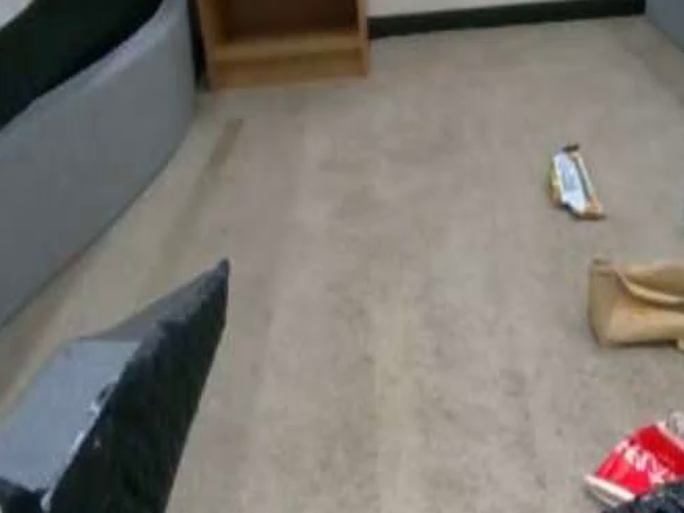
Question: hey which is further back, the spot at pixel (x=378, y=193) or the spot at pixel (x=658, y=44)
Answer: The spot at pixel (x=658, y=44) is the more distant one.

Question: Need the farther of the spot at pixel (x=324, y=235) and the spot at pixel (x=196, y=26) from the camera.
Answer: That's the spot at pixel (x=196, y=26).

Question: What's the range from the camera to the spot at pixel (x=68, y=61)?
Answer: It's roughly 44.8 inches from the lens.

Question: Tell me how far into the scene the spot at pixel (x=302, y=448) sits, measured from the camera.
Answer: Its depth is about 28.0 inches.

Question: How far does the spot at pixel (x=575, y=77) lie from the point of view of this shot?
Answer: I'd estimate 60.5 inches.

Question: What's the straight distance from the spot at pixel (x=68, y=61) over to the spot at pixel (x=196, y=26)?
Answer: Close to 25.6 inches.

